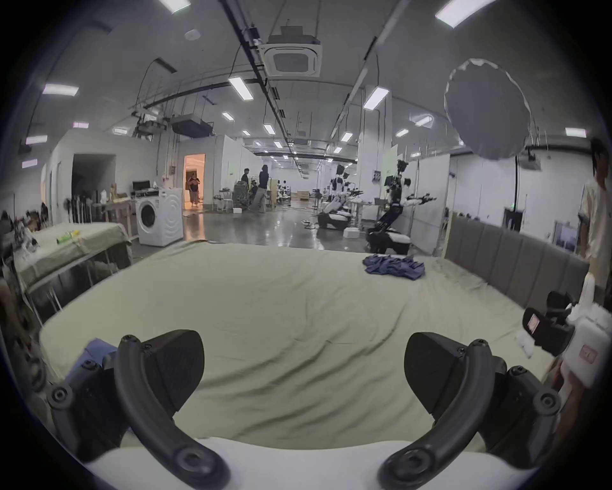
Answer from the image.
Q1. Camera-to-point 350,117 range? I need it in meters. A rough figure will do. Digits only.
A1. 5.8

Q2. How far is point 311,320 from where the picture was taken? I need it in meters. A rough figure will do. Digits only.
A2. 0.5

Q3. What is the Euclidean distance between point 311,320 and point 161,253? I need it in meters. A rough figure will do. Digits only.
A3. 0.9

Q4. what depth is point 190,191 at
I need it in meters. A rough figure will do. Digits only.
A4. 6.0

Q5. How far back from the lens is point 225,115? I need it in meters. A rough figure will do. Digits only.
A5. 5.6

Q6. How far from point 190,191 is point 224,129? I need it in meters. A rough figure will do. Digits only.
A6. 2.9

